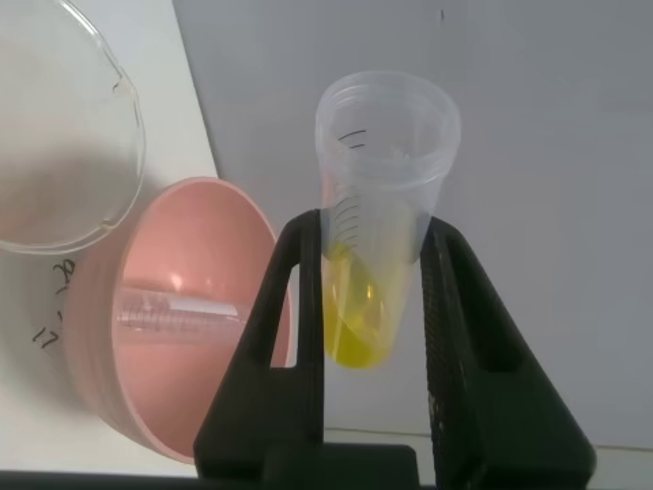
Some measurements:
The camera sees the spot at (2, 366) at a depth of 20.5cm.
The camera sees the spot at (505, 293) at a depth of 32.1cm.
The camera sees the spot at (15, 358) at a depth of 21.0cm.
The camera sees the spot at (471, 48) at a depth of 27.9cm.
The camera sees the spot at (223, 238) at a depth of 29.1cm.
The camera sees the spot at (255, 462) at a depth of 6.6cm.
